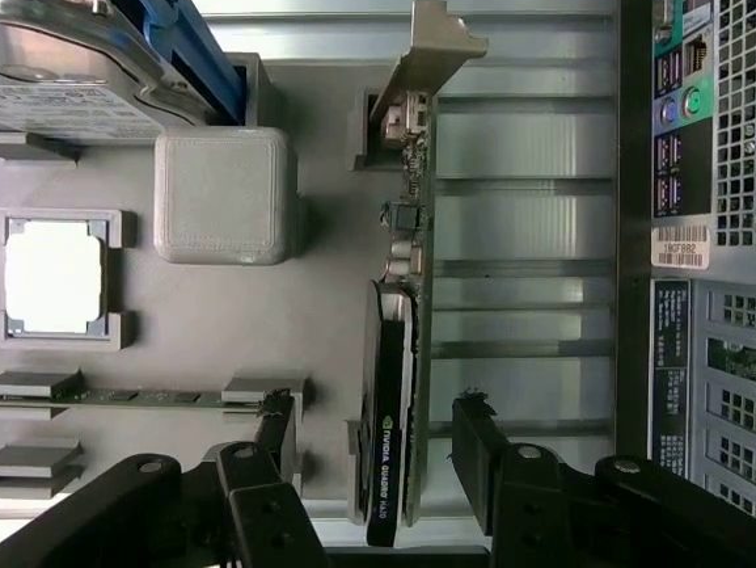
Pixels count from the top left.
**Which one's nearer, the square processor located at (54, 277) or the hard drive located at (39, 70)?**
The hard drive is nearer the lens.

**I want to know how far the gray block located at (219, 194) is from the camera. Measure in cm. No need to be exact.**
It's about 11 cm away.

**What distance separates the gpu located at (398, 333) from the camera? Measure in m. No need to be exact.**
Approximately 0.17 m.

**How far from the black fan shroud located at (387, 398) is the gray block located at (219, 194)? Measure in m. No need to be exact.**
0.10 m or so.

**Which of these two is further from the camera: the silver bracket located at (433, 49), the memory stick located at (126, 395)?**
My answer is the memory stick.

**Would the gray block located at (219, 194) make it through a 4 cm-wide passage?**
Yes

